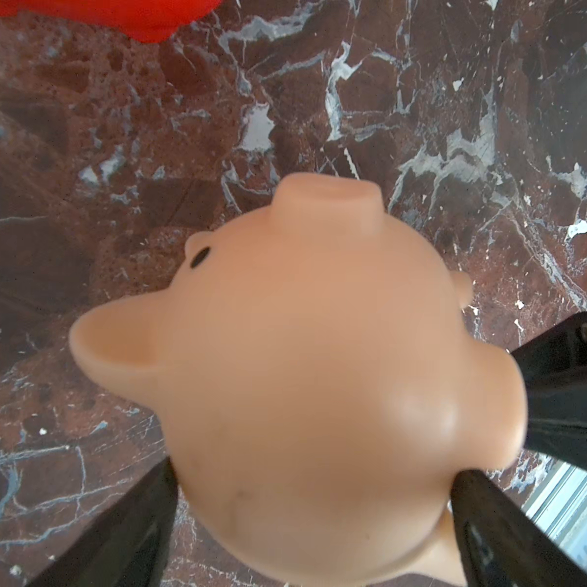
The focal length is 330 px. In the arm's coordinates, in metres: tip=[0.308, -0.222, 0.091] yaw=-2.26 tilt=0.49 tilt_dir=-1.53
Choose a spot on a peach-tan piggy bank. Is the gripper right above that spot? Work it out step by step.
Peach-tan piggy bank: pixel (309, 370)
Going straight down, the gripper lands at: (312, 478)
Gap right in the picture ≈ -0.007 m
Gap up in the picture ≈ 0.038 m
Picture right, in the arm's axes = (cos(yaw), sin(yaw)) = (cos(-2.26), sin(-2.26)) = (-0.636, -0.772)
Picture up, in the arm's axes = (-sin(yaw), cos(yaw)) = (0.772, -0.636)
Move = gap right × picture right + gap up × picture up = -0.007 × (-0.636, -0.772) + 0.038 × (0.772, -0.636) = (0.034, -0.019) m
Target = tip + move = (0.308, -0.222) + (0.034, -0.019) = (0.342, -0.241) m
Length of the move = √(0.034² + (-0.019)²) = 0.039 m
Lined up (within 0.02 m)? 0.039 ≥ 0.02, so no
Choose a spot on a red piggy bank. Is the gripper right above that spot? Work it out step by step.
Red piggy bank: pixel (149, 21)
Going straight down, the gripper lands at: (312, 478)
Gap right in the picture ≈ -0.037 m
Gap up in the picture ≈ 0.126 m
Picture right, in the arm's axes = (cos(yaw), sin(yaw)) = (cos(-2.26), sin(-2.26)) = (-0.636, -0.772)
Picture up, in the arm's axes = (-sin(yaw), cos(yaw)) = (0.772, -0.636)
Move = gap right × picture right + gap up × picture up = -0.037 × (-0.636, -0.772) + 0.126 × (0.772, -0.636) = (0.121, -0.052) m
Target = tip + move = (0.308, -0.222) + (0.121, -0.052) = (0.429, -0.274) m
Length of the move = √(0.121² + (-0.052)²) = 0.132 m
Lined up (within 0.02 m)? 0.132 ≥ 0.02, so no
